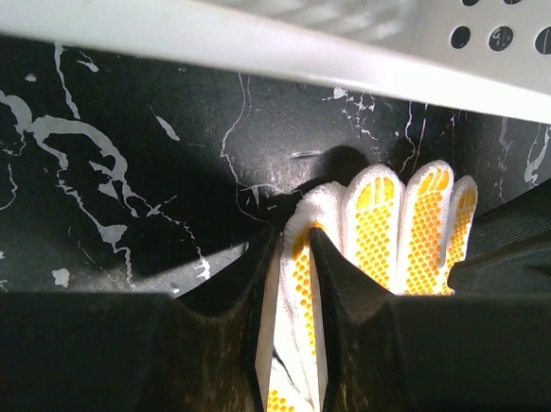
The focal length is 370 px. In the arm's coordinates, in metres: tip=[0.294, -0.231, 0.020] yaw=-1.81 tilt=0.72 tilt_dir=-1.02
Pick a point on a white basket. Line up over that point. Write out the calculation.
White basket: at (314, 20)
Where the gripper would land: (292, 233)
Gap right in the picture ≈ 0.010 m
Gap up in the picture ≈ 0.079 m
Picture right, in the arm's axes = (cos(yaw), sin(yaw)) = (cos(-1.81), sin(-1.81)) = (-0.237, -0.972)
Picture up, in the arm's axes = (-sin(yaw), cos(yaw)) = (0.972, -0.237)
Move = gap right × picture right + gap up × picture up = 0.010 × (-0.237, -0.972) + 0.079 × (0.972, -0.237) = (0.074, -0.028) m
Target = tip + move = (0.294, -0.231) + (0.074, -0.028) = (0.368, -0.259) m
Length of the move = √(0.074² + (-0.028)²) = 0.079 m
Lined up already (within 0.02 m)? 0.079 ≥ 0.02, so no
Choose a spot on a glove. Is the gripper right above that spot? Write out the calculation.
Glove: at (402, 234)
Where the gripper would land: (292, 233)
Gap right in the picture ≈ 0.057 m
Gap up in the picture ≈ -0.014 m
Picture right, in the arm's axes = (cos(yaw), sin(yaw)) = (cos(-1.81), sin(-1.81)) = (-0.237, -0.972)
Picture up, in the arm's axes = (-sin(yaw), cos(yaw)) = (0.972, -0.237)
Move = gap right × picture right + gap up × picture up = 0.057 × (-0.237, -0.972) + (-0.014) × (0.972, -0.237) = (-0.027, -0.052) m
Target = tip + move = (0.294, -0.231) + (-0.027, -0.052) = (0.267, -0.283) m
Length of the move = √((-0.027)² + (-0.052)²) = 0.059 m
Lined up (within 0.02 m)? 0.059 ≥ 0.02, so no
